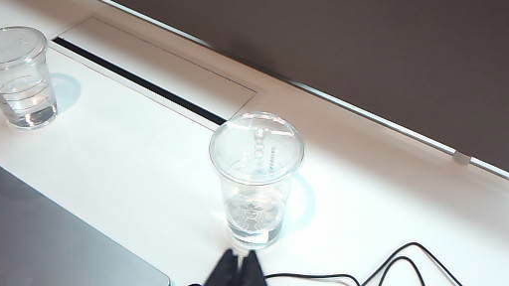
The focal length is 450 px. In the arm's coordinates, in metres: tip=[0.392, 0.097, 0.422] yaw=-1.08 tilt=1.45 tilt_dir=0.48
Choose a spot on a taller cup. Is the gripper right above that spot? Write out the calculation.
Taller cup: pixel (256, 179)
Going straight down, the gripper lands: below the image
Offset right in the image ≈ -0.001 m
Offset up in the image ≈ 0.232 m
Image right, in the arm's axes = (cos(yaw), sin(yaw)) = (cos(-1.08), sin(-1.08)) = (0.471, -0.882)
Image up, in the arm's axes = (-sin(yaw), cos(yaw)) = (0.882, 0.471)
Move = offset right · image right + offset up · image up = -0.001 · (0.471, -0.882) + 0.232 · (0.882, 0.471) = (0.204, 0.110) m
Target = tip + move = (0.392, 0.097) + (0.204, 0.110) = (0.596, 0.207) m
Length of the move = √(0.204² + 0.110²) = 0.232 m
Lined up (within 0.02 m)? 0.232 ≥ 0.02, so no
